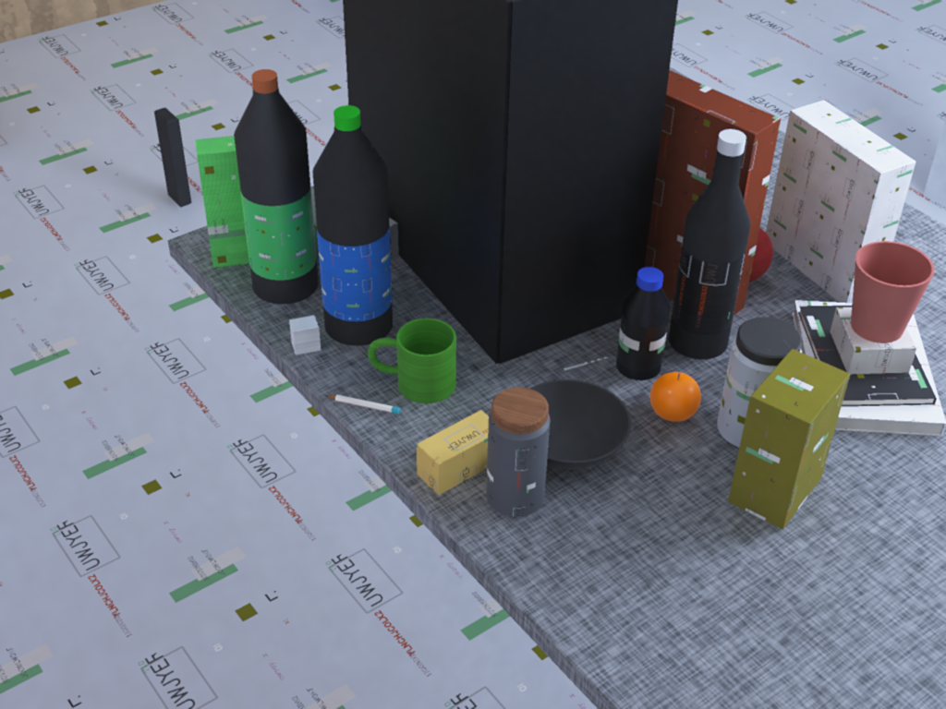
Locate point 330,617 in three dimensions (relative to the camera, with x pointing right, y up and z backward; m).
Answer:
(-0.254, -0.467, -2.294)

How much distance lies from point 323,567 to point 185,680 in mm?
328

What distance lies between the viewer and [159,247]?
3121mm

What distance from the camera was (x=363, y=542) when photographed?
2426 mm

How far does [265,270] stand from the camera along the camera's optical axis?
166.1 centimetres

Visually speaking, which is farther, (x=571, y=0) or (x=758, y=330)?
(x=758, y=330)

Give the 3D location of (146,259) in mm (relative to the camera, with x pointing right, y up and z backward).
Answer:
(-781, 226, -3084)

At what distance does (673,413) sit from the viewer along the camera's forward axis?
150.5cm

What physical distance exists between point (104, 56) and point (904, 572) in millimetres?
3129

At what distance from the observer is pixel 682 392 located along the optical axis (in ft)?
4.919

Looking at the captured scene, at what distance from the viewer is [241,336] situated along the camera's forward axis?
113.17 inches

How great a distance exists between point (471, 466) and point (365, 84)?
0.553m

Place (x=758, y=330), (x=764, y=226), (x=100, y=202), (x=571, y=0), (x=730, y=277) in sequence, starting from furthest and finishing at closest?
(x=100, y=202)
(x=764, y=226)
(x=730, y=277)
(x=758, y=330)
(x=571, y=0)

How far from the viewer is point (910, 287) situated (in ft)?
4.815

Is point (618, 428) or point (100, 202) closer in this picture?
point (618, 428)

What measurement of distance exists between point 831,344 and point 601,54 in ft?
1.582

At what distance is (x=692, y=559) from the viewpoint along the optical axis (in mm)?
1374
